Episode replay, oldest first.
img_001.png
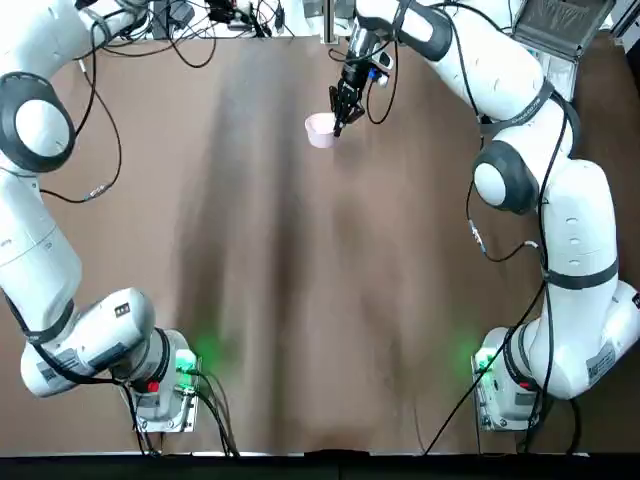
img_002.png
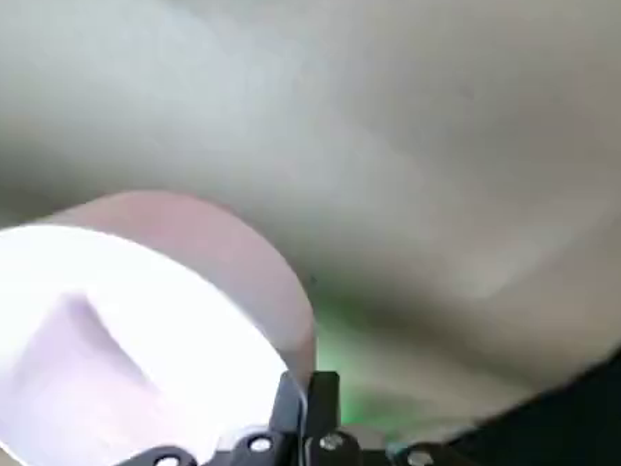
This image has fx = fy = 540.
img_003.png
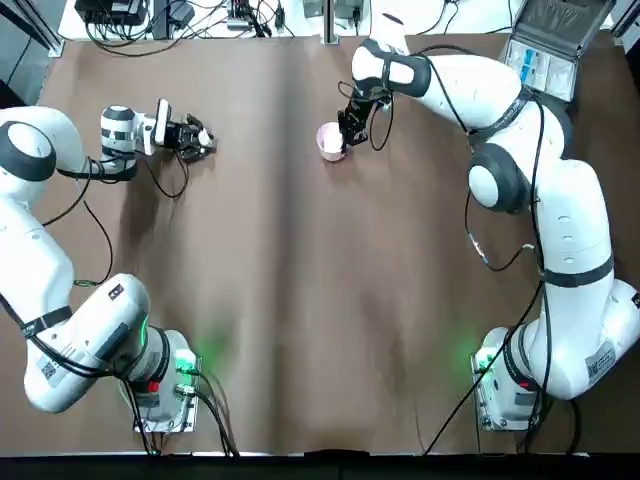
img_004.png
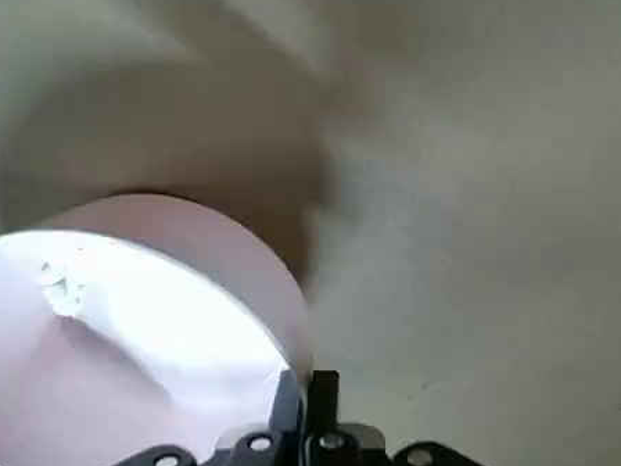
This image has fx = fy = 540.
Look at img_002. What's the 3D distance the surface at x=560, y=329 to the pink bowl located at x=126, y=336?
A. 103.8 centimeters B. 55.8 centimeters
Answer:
B.
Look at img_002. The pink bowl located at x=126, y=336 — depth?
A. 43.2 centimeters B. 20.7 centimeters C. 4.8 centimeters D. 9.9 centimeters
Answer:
B.
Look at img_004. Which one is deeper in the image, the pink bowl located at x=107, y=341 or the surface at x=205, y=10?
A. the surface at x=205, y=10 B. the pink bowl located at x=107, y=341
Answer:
B.
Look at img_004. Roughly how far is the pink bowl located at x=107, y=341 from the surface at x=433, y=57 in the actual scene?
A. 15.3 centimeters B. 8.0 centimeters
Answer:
A.
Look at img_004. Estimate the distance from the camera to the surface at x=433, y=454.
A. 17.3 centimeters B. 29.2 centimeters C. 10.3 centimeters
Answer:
C.
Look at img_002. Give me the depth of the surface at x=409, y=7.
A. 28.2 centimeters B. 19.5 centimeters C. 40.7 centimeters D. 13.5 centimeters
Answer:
A.
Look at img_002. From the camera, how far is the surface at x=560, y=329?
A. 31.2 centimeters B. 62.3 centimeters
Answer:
B.
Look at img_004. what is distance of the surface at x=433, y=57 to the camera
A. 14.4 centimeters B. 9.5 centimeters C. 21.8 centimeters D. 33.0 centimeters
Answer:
A.
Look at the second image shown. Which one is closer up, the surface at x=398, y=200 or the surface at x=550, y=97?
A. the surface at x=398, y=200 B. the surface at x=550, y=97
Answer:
B.
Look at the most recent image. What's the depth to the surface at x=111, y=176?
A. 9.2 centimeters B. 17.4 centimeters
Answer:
B.
